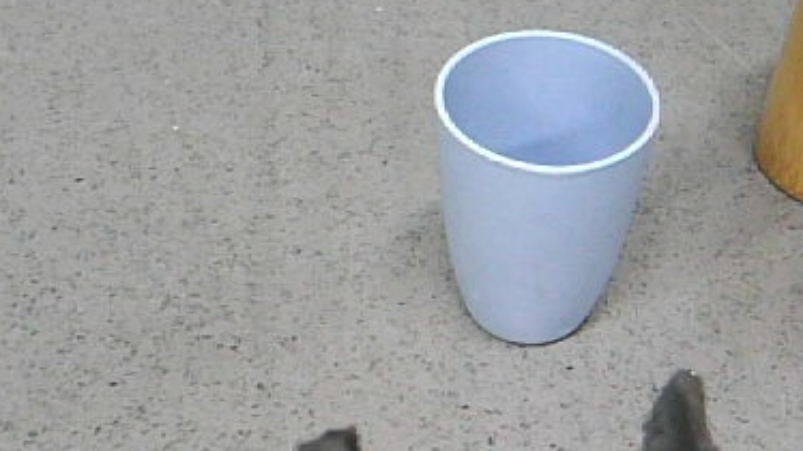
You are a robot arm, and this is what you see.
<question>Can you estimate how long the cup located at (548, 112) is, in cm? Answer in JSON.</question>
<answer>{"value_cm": 12.0}</answer>
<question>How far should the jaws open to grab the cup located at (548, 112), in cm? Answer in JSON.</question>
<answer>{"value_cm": 6.9}</answer>
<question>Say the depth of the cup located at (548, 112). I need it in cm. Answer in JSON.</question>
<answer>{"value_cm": 41.1}</answer>
